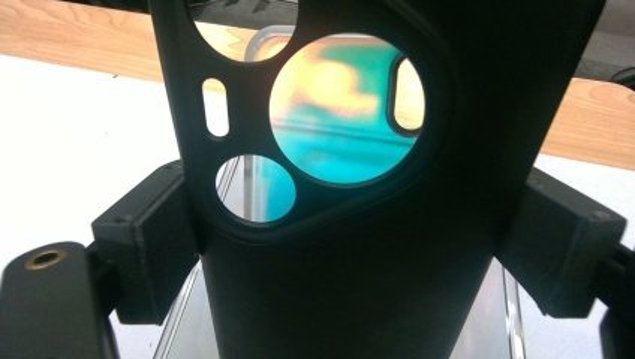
(1) I want to know how far the spot at pixel (36, 243) is from the spot at pixel (89, 54).
1. 10 centimetres
2. 5 centimetres
3. 20 centimetres
Solution: 3.
(2) What is the distance between the camera and the spot at pixel (36, 243)?
1. 10 centimetres
2. 19 centimetres
3. 5 centimetres
4. 36 centimetres
Solution: 2.
(3) The spot at pixel (147, 27) — depth?
1. 134 centimetres
2. 65 centimetres
3. 16 centimetres
4. 32 centimetres
Solution: 4.
(4) In three-dimensional space, how far apart are the spot at pixel (189, 335) and the spot at pixel (153, 118)?
1. 9 centimetres
2. 15 centimetres
Solution: 2.
(5) What's the front-to-back distance from the spot at pixel (153, 118) to the spot at pixel (89, 54), relative to the camera?
1. 10 centimetres
2. 7 centimetres
Solution: 2.
(6) nearer the camera? the spot at pixel (571, 172) or the spot at pixel (189, 335)
1. the spot at pixel (189, 335)
2. the spot at pixel (571, 172)
Solution: 1.
